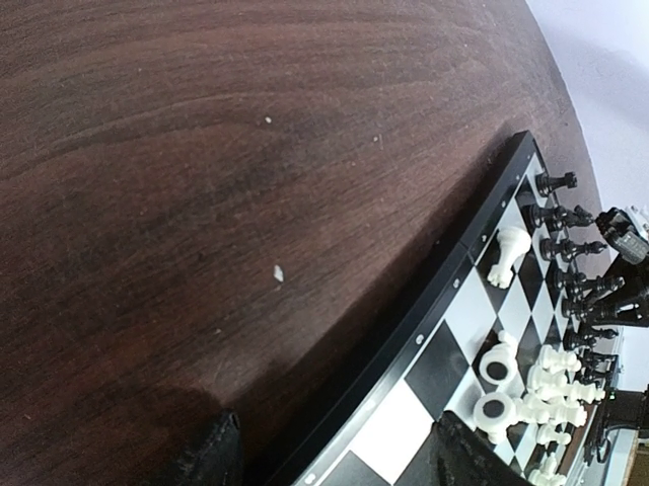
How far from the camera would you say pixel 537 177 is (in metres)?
0.20

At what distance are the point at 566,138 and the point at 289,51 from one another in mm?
368

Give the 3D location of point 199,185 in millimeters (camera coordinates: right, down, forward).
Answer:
(-41, -20, 97)

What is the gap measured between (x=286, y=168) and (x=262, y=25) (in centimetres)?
6.1

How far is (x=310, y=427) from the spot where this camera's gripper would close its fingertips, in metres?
0.01

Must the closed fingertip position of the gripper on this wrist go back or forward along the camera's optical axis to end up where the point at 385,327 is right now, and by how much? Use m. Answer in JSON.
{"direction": "forward", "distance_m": 0.032}

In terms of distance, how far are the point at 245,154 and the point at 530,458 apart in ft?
0.84

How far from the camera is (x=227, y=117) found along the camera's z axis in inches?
4.06

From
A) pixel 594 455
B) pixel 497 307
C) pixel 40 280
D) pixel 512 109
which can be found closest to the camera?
pixel 40 280

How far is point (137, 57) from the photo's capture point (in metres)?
0.09

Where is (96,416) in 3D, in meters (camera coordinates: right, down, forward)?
(-0.066, 0.046, 0.072)

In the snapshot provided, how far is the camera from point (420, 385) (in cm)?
12.1

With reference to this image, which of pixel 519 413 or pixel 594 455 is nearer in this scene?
pixel 519 413

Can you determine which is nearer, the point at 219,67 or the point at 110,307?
the point at 110,307

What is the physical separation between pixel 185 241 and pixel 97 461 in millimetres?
72

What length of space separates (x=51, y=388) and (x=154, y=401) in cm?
3.1

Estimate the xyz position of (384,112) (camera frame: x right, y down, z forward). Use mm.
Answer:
(23, -63, 145)

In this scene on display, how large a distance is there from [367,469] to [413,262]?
0.284 ft

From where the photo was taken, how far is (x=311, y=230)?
11.8 centimetres

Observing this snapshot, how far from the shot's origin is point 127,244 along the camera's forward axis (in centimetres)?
8.3

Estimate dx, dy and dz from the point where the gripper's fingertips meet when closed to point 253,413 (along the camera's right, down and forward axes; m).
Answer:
(-0.027, -0.001, 0.007)

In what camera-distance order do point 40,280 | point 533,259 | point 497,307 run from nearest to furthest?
point 40,280 → point 497,307 → point 533,259

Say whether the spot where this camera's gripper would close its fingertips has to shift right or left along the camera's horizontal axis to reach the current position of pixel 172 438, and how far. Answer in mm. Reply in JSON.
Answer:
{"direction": "left", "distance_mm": 49}

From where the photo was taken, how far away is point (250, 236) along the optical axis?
0.345ft

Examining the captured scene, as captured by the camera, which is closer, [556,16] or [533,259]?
[533,259]

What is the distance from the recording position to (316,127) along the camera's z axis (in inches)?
4.84

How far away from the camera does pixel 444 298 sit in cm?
13.2
